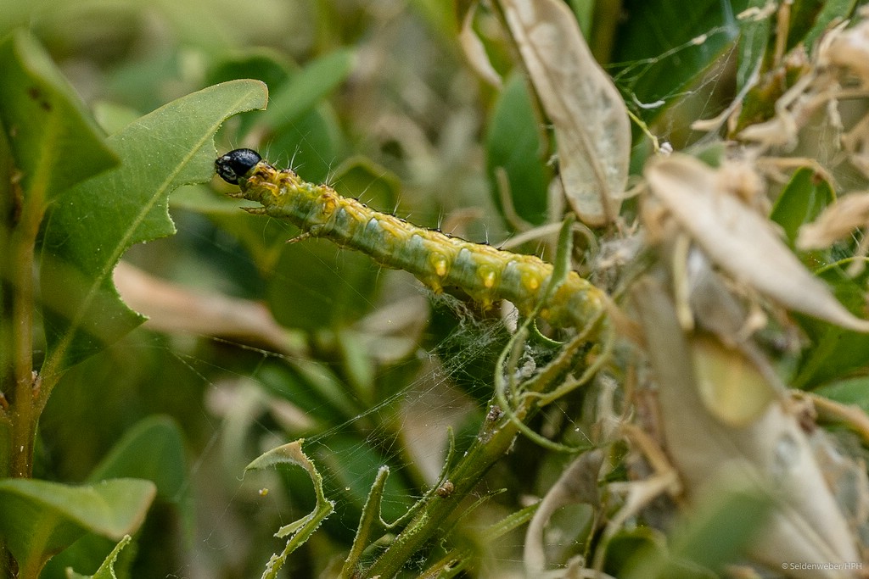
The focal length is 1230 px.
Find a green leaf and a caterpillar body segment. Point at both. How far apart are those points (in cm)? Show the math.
Green leaf: pixel (127, 216), depth: about 7.3 cm
Caterpillar body segment: pixel (412, 243), depth: about 8.6 cm
Difference in the image plane: about 1.7 cm
Depth difference = 8.6 - 7.3 = 1.3 cm
Total distance = sqrt(difference in the image plane^2 + depth difference^2) = sqrt(1.7^2 + 1.3^2) = 2.1 cm
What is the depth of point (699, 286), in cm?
6.1
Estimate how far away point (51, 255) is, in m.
0.072
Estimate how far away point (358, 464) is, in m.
0.093
